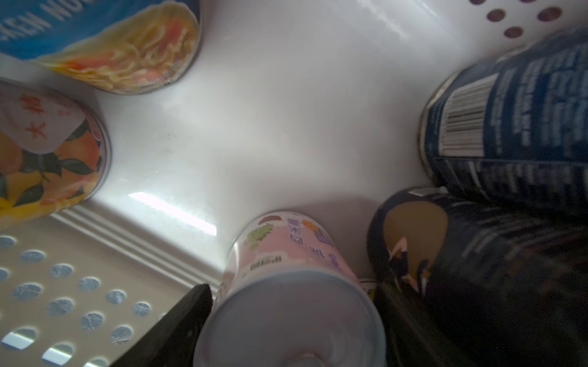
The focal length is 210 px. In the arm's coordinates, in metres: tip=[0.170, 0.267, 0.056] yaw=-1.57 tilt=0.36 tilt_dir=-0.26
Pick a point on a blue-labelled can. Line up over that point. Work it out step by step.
Blue-labelled can: at (125, 46)
Spot straight below the gripper: (284, 249)
Error right in the picture: about -0.064 m
Error up in the picture: about 0.098 m
Picture right, in the arm's axes = (cos(yaw), sin(yaw)) = (cos(-1.57), sin(-1.57)) = (0.001, -1.000)
Picture up, in the arm's axes = (-sin(yaw), cos(yaw)) = (1.000, 0.001)
Move = error right * picture right + error up * picture up = -0.064 * (0.001, -1.000) + 0.098 * (1.000, 0.001) = (0.098, 0.064) m
New position = tip + move = (0.170, 0.267) + (0.098, 0.064) = (0.268, 0.331) m
Distance to move = sqrt(0.098^2 + 0.064^2) = 0.117 m
Already lined up (within 0.02 m)? 0.117 >= 0.02, so no
